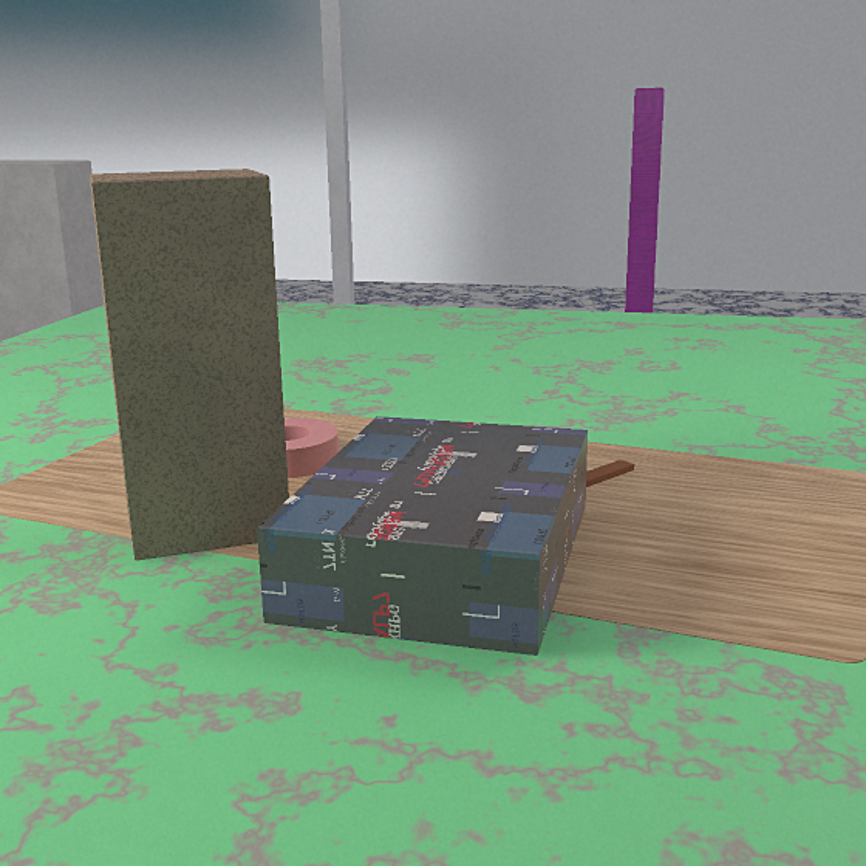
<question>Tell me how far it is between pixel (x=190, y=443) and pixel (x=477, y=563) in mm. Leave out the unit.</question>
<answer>177</answer>
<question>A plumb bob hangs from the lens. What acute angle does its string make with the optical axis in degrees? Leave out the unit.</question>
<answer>72</answer>
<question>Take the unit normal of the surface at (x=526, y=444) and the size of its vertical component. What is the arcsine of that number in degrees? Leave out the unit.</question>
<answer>90</answer>
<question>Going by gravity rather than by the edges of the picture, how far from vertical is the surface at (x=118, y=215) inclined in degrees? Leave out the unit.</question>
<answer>0</answer>
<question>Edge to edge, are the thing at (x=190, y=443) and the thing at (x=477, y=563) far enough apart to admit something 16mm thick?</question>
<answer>Yes.</answer>
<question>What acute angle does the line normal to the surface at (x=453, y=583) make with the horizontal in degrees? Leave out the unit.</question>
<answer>0</answer>
